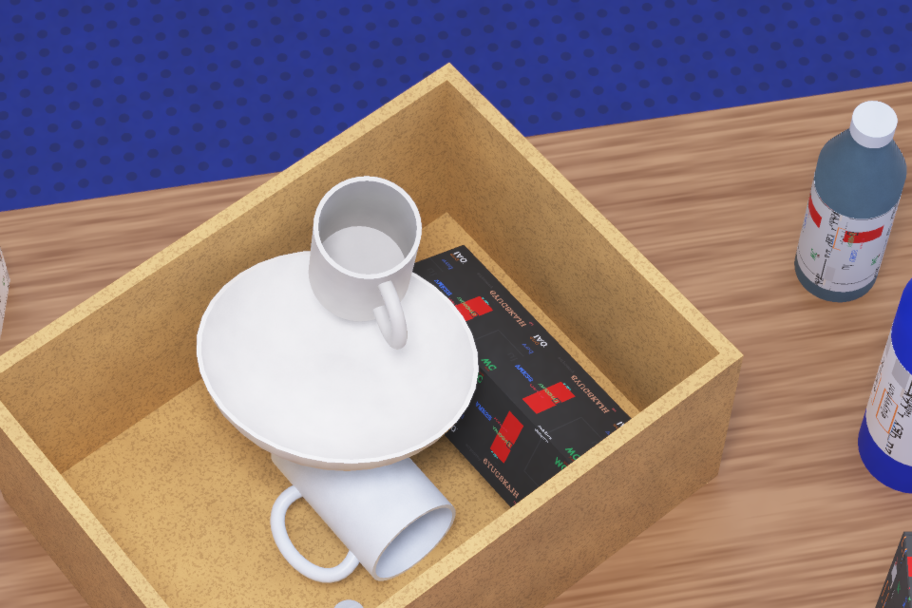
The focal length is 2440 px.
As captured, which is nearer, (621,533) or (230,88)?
(621,533)

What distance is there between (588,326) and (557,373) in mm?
70

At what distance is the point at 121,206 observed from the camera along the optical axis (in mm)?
1827

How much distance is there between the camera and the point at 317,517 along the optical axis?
1.693 metres

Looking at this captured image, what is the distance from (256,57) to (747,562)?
48.51 inches

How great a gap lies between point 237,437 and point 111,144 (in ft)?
3.341

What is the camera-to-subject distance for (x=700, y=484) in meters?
1.704

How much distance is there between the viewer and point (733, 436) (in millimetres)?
1730

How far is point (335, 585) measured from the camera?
1.666 meters

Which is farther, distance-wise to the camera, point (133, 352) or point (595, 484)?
point (133, 352)

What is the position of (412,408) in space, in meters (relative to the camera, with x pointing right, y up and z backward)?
(-0.029, -0.071, -1.640)

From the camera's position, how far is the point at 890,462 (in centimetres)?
168.3

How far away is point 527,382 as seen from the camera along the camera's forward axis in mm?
1651

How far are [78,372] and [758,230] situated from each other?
0.525 metres

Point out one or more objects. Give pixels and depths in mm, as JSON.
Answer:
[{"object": "bottle", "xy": [851, 207], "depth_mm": 1681}]

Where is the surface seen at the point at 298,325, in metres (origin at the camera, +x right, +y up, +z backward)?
(-0.108, -0.015, -1.673)

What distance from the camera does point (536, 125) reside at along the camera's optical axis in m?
2.696
